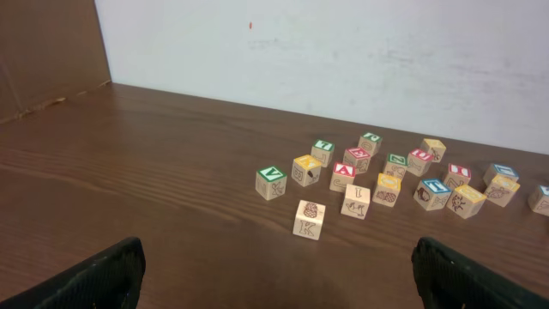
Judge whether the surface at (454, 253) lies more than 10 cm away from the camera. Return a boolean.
false
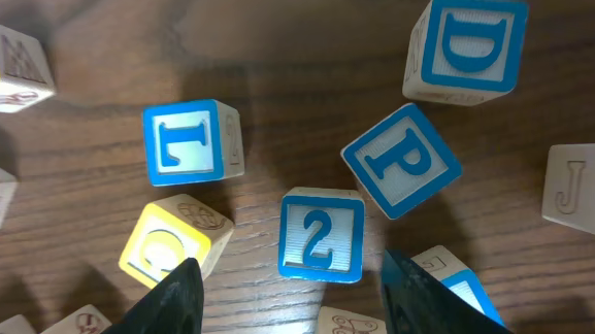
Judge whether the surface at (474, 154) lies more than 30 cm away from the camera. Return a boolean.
false
